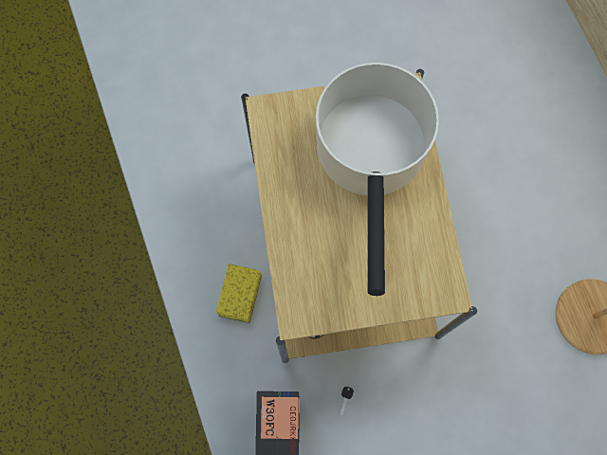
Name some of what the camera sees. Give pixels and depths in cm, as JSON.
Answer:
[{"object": "sponge", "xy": [239, 293], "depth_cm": 125.6}]

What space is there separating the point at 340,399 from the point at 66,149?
1.328 meters

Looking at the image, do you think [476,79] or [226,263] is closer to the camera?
[226,263]

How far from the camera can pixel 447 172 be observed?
1.358m

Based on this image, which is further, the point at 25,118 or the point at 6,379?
the point at 25,118

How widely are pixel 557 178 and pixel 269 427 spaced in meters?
0.728

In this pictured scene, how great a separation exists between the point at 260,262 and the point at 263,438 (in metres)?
0.372

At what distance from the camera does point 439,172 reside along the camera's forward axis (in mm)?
1067

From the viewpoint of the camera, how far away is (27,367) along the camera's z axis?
1.989 meters

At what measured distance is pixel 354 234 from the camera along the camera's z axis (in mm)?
1041

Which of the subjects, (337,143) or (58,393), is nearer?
(337,143)

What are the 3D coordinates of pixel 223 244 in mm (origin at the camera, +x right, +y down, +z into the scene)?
(-148, 31, 1320)

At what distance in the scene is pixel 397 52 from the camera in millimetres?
1428

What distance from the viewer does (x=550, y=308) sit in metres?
1.286

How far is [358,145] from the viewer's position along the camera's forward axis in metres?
1.075

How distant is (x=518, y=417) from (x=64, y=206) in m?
1.450

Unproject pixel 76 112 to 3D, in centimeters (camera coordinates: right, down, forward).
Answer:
(-70.0, -35.5, 220.3)

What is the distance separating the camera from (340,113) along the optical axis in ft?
3.574
